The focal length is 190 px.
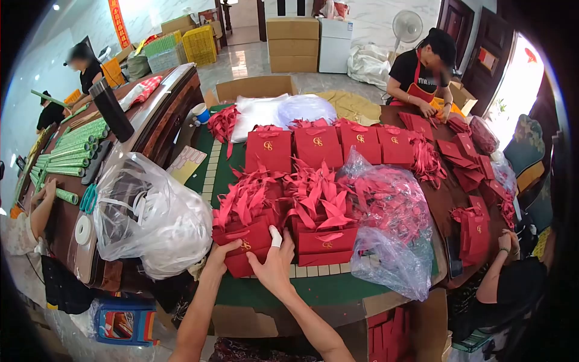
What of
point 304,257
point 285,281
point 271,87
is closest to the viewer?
point 285,281

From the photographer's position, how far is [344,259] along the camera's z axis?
0.45 meters

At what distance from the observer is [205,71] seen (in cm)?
203.8

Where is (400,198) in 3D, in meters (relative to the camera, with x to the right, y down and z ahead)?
(0.321, 0.052, 0.427)

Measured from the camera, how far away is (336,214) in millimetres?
393

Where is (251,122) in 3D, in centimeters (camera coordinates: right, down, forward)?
(-12.2, -23.0, 72.2)

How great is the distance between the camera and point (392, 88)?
81.8 centimetres

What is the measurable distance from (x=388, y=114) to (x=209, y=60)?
8.128ft

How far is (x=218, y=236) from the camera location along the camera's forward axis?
1.384 feet

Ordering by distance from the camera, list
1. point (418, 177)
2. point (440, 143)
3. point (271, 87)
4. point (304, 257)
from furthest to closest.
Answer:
point (271, 87)
point (440, 143)
point (418, 177)
point (304, 257)

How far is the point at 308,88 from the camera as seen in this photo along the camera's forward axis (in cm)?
180.8

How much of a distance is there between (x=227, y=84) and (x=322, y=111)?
2.664ft

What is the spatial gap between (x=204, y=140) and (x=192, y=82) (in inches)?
11.19

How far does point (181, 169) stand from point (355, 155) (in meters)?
0.62

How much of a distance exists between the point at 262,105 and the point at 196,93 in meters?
0.35

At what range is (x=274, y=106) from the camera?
2.314ft

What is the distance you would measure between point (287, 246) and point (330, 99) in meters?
0.77

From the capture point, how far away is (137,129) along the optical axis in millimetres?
423

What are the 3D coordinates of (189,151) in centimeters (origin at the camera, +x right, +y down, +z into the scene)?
(-37.5, -11.5, 69.3)

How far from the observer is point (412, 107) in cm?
80.6

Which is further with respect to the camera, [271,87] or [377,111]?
[271,87]

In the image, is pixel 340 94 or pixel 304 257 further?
pixel 340 94
